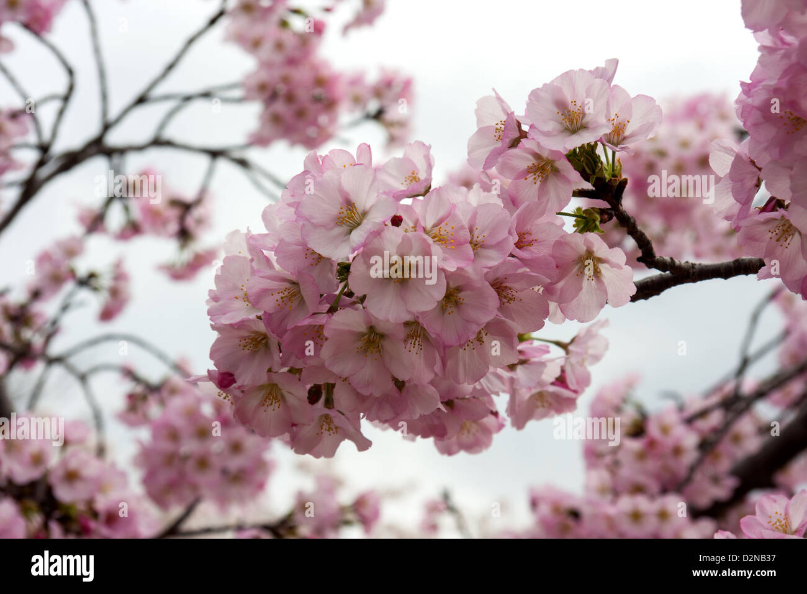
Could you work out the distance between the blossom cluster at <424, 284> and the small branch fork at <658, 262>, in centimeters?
Somewhere around 10.2 cm.
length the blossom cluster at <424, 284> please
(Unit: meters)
Approximately 0.178 m.
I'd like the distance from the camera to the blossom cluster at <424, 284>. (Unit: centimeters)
About 26.8 cm.
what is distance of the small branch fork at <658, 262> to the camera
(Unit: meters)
That's 0.315 m.
